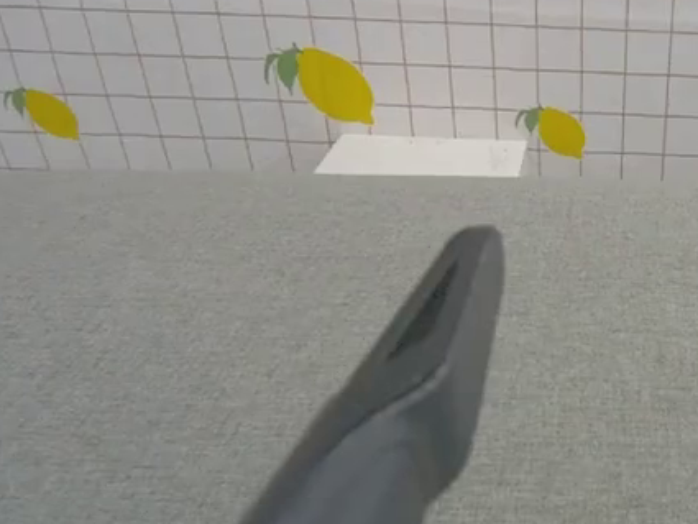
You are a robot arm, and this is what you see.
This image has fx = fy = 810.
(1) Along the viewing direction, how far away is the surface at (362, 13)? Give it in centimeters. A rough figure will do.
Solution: 90 centimeters
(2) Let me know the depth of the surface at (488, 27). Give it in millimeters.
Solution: 867 millimeters
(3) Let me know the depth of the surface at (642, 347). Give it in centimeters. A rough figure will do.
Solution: 28 centimeters
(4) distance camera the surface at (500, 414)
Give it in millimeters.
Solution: 268 millimeters
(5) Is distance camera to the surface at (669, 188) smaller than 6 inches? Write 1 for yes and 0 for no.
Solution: 0
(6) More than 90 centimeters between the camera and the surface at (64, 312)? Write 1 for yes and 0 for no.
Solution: 0
